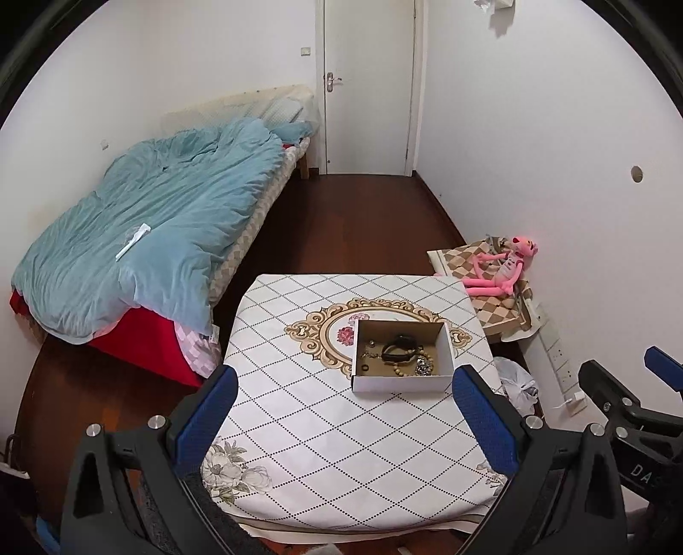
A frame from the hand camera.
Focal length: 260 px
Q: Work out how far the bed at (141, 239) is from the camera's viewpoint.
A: Approx. 51.3 centimeters.
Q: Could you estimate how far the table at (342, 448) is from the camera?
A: Approx. 37.7 centimeters.
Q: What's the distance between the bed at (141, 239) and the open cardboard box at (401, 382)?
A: Approx. 68.3 centimeters.
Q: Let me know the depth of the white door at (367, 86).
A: Approx. 177.9 centimeters.
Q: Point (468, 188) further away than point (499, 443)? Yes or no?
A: Yes.
